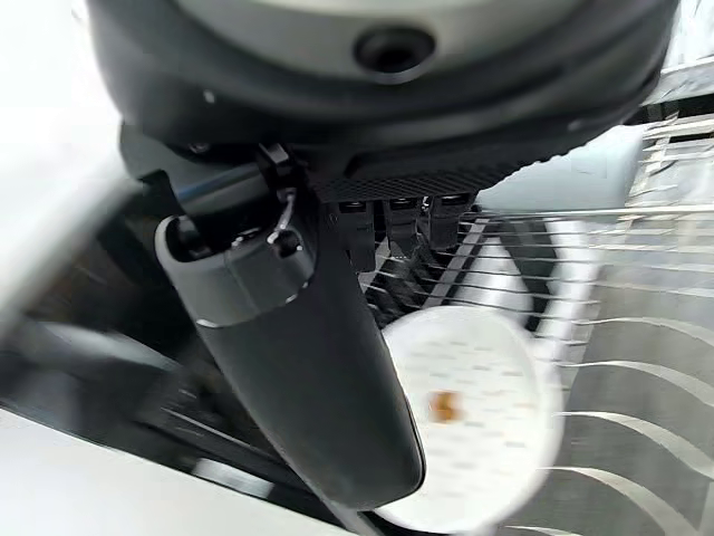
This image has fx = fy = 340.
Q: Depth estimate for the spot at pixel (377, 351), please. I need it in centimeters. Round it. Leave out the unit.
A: 8
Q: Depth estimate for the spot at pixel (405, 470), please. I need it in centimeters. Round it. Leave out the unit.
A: 9
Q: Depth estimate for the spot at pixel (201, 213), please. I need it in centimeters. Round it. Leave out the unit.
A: 6
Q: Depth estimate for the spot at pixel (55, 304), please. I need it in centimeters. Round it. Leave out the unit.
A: 20
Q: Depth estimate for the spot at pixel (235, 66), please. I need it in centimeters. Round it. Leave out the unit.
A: 4
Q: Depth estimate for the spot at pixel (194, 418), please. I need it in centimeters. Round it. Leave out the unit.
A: 27
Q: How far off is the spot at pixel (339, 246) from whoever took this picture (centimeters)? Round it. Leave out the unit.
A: 7
